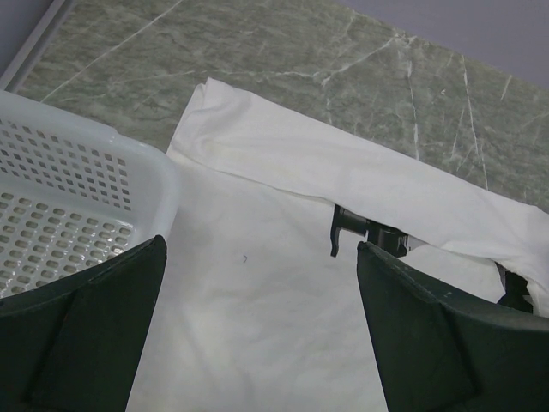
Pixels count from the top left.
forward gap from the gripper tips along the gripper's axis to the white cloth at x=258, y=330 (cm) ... 3.6
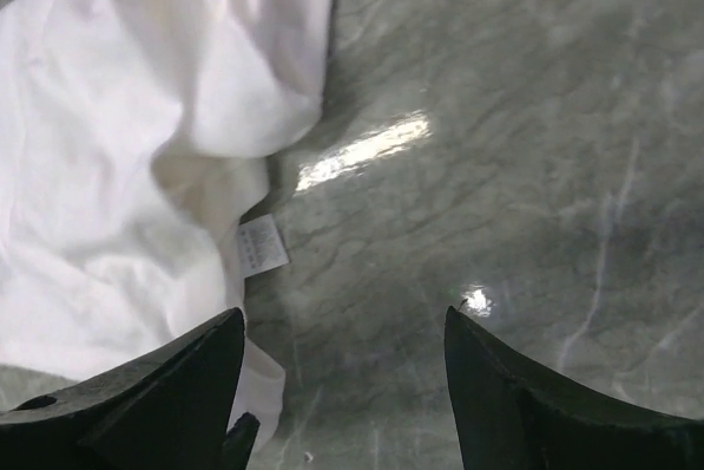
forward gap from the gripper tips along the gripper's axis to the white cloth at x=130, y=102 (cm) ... 11.6
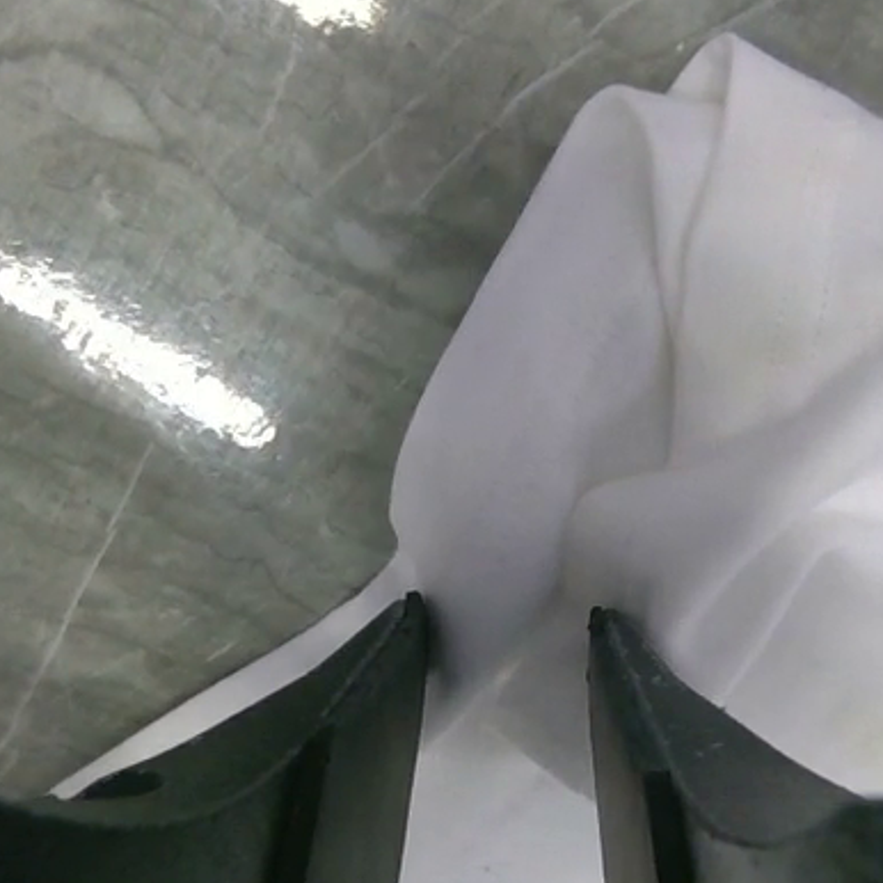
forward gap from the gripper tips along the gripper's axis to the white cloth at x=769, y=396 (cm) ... 3.0
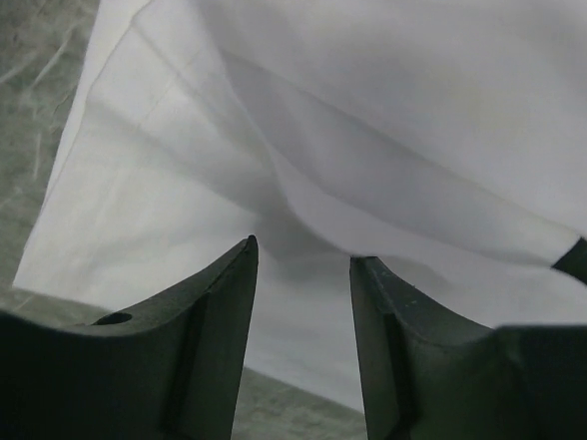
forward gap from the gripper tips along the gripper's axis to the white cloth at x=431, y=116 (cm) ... 3.2
